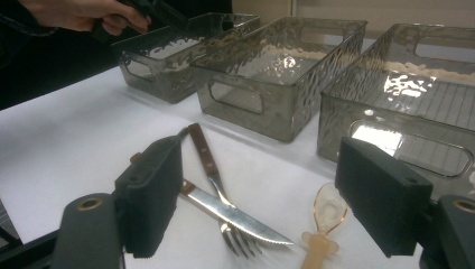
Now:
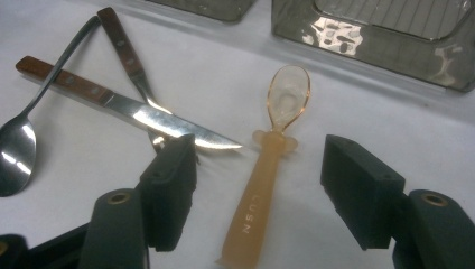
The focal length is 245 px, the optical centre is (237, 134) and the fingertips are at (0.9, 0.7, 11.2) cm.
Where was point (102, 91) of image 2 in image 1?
[188, 185]
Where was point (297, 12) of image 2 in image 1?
[335, 140]
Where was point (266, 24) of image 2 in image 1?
[312, 145]
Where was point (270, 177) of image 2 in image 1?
out of view
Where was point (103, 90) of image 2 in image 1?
[189, 184]
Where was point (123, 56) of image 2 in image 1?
[205, 160]
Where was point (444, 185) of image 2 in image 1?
out of view
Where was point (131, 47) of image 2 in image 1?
[210, 154]
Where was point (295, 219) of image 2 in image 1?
out of view
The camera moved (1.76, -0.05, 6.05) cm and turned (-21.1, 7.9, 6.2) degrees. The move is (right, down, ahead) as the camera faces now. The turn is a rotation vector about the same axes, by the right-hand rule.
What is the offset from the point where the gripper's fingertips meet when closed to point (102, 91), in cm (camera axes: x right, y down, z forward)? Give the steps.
Same point in image 1: (188, 185)
Lens distortion: small
With the camera's turn undone = (188, 185) rotated by (21.1, -7.9, -6.2) degrees = (153, 101)
Disparity in x = 153 − 102 = 51 px
Pixels from centre = 153 − 237 = -84 px
Depth = (focal length × move right − pixels from centre × move ahead) ÷ disparity = (245 × 1.76 − (-84) × 6.05) ÷ 51 = (431.2 − (-508.2)) ÷ 51 = 939.4 ÷ 51 = 18.4 cm
Right of the camera = (x − centre x) × depth ÷ focal length = (102 − 237) × 18.4 ÷ 245 = -10.1 cm
Down from the camera = (y − centre y) × depth ÷ focal length = (91 − 134) × 18.4 ÷ 245 = -3.2 cm
Offset = (right, down, depth) − fingertips = (-10.1, -3.2, 18.4) − (0.9, 0.7, 11.2) = (-11.0, -3.9, 7.2) cm
Between the fingers? no
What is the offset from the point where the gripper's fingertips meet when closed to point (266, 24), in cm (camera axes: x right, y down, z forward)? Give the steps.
Same point in image 1: (312, 145)
Lens distortion: small, but the shift is too small to rely on once the turn is undone
Estimated depth ≈ 21.8 cm
Right of the camera = (x − centre x) × depth ÷ focal length = (266 − 237) × 21.8 ÷ 245 = 2.6 cm
Down from the camera = (y − centre y) × depth ÷ focal length = (24 − 134) × 21.8 ÷ 245 = -9.8 cm
Offset = (right, down, depth) − fingertips = (2.6, -9.8, 21.8) − (0.9, 0.7, 11.2) = (1.7, -10.5, 10.6) cm
Between the fingers? no
